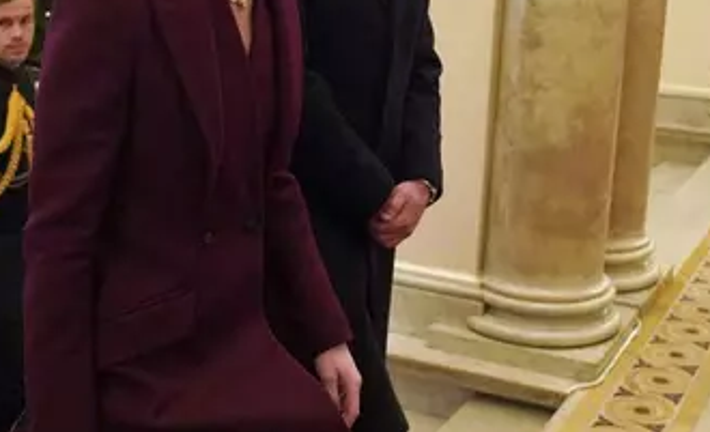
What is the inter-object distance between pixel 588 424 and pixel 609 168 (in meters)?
0.93

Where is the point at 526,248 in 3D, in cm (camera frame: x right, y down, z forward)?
(58, 11, 448)

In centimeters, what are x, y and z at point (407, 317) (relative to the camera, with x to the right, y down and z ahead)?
(19, 36, 466)

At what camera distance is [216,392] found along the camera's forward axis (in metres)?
1.68

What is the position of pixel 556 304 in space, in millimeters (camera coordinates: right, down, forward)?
(680, 298, 4486)

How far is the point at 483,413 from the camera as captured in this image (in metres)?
4.39

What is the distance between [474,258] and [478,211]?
17 centimetres

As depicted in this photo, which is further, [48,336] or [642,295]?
[642,295]

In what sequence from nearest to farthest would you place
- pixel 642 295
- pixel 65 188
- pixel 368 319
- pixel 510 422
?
pixel 65 188
pixel 368 319
pixel 510 422
pixel 642 295

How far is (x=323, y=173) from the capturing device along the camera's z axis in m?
2.38

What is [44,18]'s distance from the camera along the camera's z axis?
4.83 m

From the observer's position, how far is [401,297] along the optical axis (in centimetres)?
466

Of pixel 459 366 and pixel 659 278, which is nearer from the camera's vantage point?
pixel 459 366

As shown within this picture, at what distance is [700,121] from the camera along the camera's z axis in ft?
31.3

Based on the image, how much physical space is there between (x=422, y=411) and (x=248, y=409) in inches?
115

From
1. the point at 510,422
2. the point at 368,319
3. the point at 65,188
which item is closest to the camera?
the point at 65,188

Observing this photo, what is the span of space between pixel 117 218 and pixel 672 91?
27.5ft

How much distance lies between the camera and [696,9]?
31.0ft

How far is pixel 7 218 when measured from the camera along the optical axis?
11.3 feet

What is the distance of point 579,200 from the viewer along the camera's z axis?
4459 millimetres

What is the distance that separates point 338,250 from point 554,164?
2.05 metres

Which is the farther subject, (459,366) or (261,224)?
(459,366)

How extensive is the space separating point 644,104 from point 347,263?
2.99m
